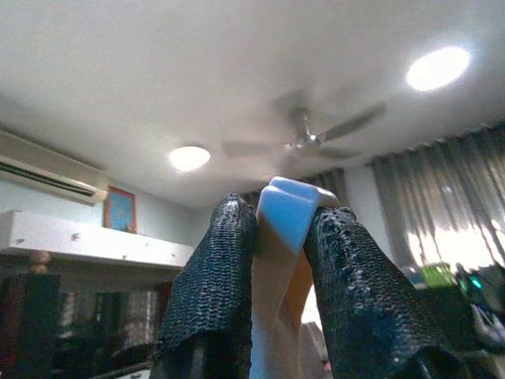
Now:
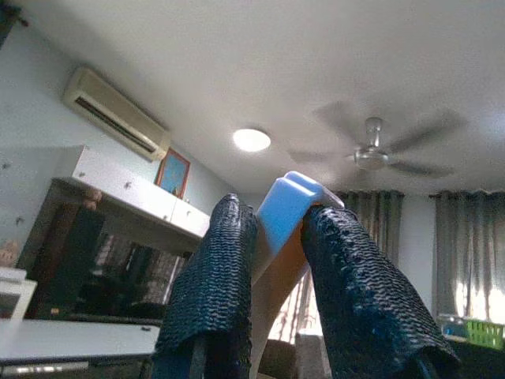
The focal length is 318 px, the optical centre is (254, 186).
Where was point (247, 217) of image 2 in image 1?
on the gripper
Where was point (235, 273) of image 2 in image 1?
on the gripper
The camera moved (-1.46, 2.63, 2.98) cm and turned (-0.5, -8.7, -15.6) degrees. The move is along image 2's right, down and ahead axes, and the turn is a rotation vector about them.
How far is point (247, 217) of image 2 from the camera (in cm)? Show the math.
Match in image 1: it moves with the camera, so can't triangulate
Depth ≈ 8.5 cm
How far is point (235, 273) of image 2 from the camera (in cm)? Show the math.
Match in image 1: it moves with the camera, so can't triangulate
Depth ≈ 6.0 cm
